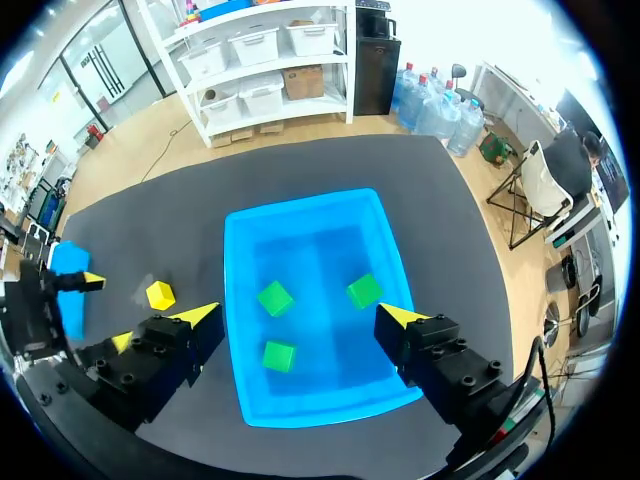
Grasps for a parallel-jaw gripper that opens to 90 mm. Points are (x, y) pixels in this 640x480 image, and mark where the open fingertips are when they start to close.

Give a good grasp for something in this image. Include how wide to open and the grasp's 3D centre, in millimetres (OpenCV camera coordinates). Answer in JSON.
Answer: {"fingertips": [[150, 307], [180, 286]], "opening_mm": 72, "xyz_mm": [-215, 96, 254]}

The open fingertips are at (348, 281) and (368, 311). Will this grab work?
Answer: Yes

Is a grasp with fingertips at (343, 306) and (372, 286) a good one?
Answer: No

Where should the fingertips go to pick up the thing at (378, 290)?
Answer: [[350, 278], [369, 313]]

